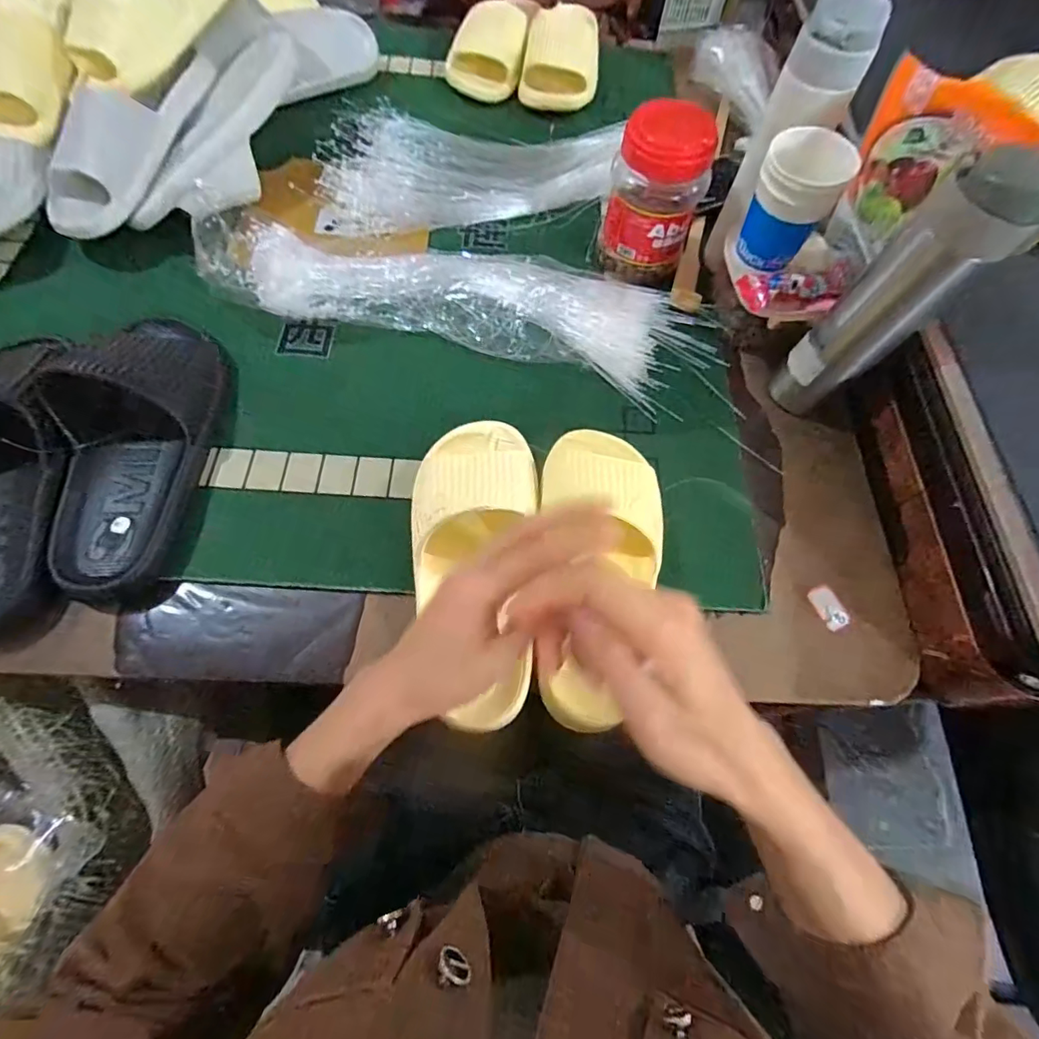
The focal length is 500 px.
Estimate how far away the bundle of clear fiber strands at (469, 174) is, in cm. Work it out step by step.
Opposite edges: (320, 172), (612, 172)
Real size ≈ 36.3 cm
Size in the image = 612 − 320 = 292 px
Depth = focal length × real size / size in the image = 500 × 36.3 / 292 = 62.2 cm
